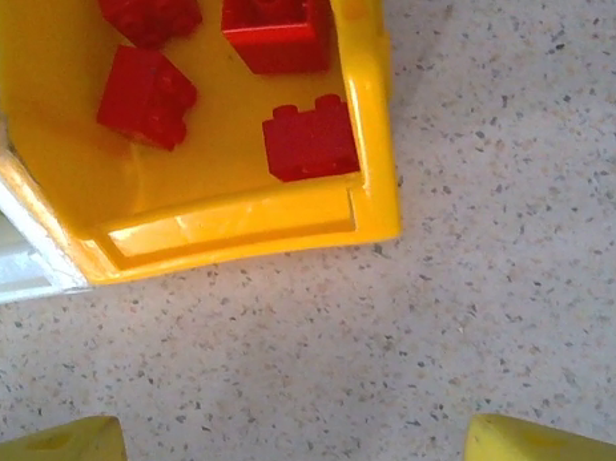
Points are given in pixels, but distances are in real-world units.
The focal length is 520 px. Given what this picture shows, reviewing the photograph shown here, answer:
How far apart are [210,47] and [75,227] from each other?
3.98 inches

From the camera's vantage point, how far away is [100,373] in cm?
22.8

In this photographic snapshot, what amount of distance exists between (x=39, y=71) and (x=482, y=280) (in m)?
0.176

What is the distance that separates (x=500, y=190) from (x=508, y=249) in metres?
0.022

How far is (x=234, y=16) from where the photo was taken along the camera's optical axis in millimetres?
183

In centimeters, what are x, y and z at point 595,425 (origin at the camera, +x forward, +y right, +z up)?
(18.6, 10.2, -7.0)

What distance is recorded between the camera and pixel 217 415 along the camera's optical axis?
215 mm

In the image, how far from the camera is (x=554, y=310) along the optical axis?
0.193 metres

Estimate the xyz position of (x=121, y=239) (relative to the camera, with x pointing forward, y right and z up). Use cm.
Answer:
(18.4, -6.7, -0.3)

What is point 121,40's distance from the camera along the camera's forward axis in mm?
231

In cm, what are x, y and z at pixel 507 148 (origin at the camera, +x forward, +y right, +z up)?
(20.2, 7.6, 3.1)

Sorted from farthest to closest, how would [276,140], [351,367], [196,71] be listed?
[196,71] → [351,367] → [276,140]

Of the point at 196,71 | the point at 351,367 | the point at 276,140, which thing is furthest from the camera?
the point at 196,71

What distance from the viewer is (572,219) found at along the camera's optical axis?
0.195 meters

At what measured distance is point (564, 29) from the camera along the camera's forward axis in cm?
20.3

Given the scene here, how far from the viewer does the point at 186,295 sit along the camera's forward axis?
0.223 metres

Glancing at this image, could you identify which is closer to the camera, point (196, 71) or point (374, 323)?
point (374, 323)

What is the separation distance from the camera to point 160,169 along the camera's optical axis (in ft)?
0.742

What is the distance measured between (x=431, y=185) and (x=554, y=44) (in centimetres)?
7.0

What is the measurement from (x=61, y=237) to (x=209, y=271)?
64 mm

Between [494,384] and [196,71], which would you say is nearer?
[494,384]

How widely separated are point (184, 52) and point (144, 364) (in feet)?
0.455

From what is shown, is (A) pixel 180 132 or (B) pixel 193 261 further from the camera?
(A) pixel 180 132
